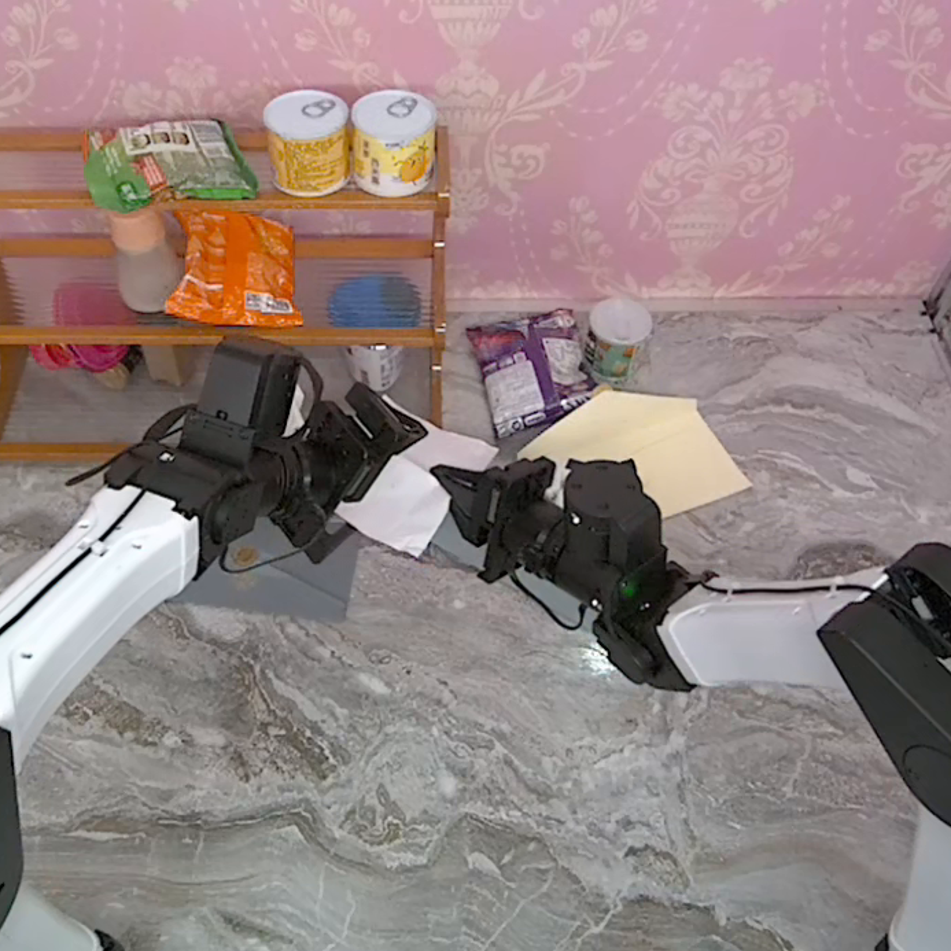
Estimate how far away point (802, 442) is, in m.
1.10
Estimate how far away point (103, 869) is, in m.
0.83
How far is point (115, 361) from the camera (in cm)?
109.6
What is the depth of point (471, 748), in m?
0.89
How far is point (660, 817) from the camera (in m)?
0.85
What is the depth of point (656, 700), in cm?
92.1
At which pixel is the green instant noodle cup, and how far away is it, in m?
(618, 328), 1.116 m
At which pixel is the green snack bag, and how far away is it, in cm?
(137, 166), 88.4 cm
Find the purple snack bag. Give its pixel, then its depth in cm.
(534, 368), 111.7 cm
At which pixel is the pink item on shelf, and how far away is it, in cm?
(78, 302), 104.9 cm
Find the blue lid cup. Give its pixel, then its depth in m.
(368, 302), 1.080 m
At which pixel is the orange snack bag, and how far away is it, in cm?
(238, 269), 100.4 cm
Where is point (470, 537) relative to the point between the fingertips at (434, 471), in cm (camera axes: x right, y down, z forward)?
2.8, 5.0, -6.1
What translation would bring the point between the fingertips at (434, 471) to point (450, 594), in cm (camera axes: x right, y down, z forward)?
1.8, 12.5, 8.4
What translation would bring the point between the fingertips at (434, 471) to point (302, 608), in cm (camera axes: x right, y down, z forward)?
-12.4, 13.6, 7.0
